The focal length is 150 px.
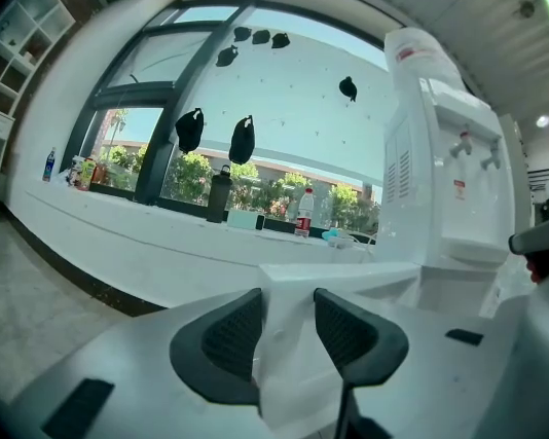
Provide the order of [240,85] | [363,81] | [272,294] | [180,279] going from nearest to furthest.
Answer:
[272,294] < [180,279] < [240,85] < [363,81]

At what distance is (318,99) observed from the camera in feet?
2.71

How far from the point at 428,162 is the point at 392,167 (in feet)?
0.64

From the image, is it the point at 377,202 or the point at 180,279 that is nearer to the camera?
the point at 180,279

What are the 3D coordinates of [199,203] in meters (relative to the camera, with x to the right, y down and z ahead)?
(-0.375, -0.081, 0.747)

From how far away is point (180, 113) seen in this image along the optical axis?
0.71m

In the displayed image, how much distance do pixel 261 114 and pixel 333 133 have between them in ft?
1.47

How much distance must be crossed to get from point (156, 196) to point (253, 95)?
0.80 metres

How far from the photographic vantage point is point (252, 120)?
2.587 ft

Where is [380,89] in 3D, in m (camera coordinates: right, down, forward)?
(0.855, -1.076, 0.874)

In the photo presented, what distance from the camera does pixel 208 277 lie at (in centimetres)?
43.2

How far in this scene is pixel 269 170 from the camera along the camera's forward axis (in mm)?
808

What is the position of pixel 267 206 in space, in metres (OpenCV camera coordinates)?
(-0.035, -0.070, 0.808)

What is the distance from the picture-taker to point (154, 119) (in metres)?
0.70

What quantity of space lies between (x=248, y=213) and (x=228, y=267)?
0.24 m

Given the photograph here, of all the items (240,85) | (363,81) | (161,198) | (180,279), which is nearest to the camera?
(180,279)

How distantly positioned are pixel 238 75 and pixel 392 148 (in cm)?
100.8

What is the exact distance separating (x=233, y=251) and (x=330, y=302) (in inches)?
15.34

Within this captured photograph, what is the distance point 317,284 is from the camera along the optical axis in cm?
10.2

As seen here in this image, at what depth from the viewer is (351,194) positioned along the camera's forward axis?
860mm

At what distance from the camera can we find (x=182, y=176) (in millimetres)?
760

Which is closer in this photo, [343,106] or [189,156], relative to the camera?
[189,156]

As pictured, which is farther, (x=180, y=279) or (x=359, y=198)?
(x=359, y=198)
